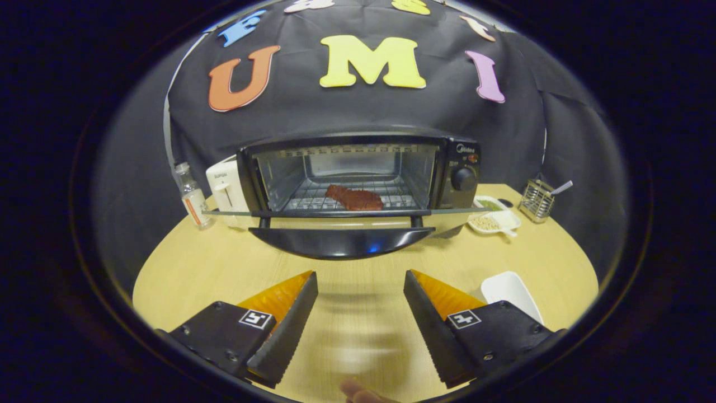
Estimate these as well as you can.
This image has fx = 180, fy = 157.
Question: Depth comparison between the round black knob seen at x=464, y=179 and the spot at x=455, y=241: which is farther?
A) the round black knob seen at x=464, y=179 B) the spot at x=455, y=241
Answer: B

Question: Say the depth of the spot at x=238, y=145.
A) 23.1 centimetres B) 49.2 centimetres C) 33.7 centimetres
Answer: B

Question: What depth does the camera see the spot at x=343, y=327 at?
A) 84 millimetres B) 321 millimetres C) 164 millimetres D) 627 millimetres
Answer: C

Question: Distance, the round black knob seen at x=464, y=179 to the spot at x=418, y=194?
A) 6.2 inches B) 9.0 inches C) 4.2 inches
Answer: C

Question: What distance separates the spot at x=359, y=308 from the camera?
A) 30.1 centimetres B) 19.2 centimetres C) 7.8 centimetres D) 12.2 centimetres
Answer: B

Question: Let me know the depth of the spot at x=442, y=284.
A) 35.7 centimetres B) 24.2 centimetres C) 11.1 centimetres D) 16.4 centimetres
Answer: C

